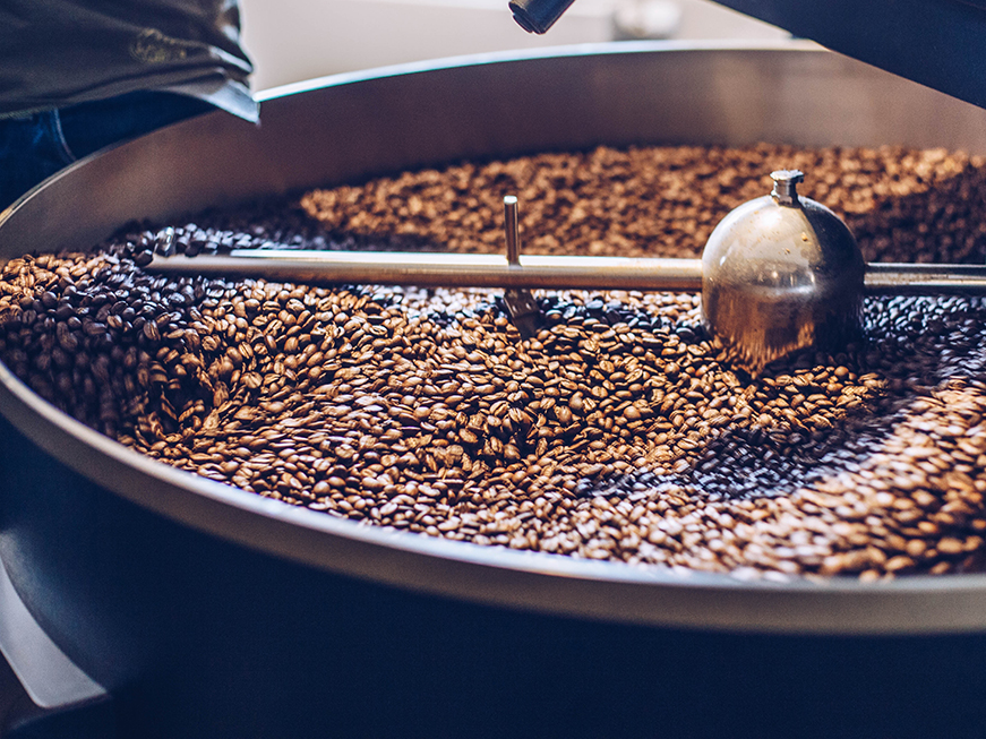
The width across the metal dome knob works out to 9.5 centimetres.
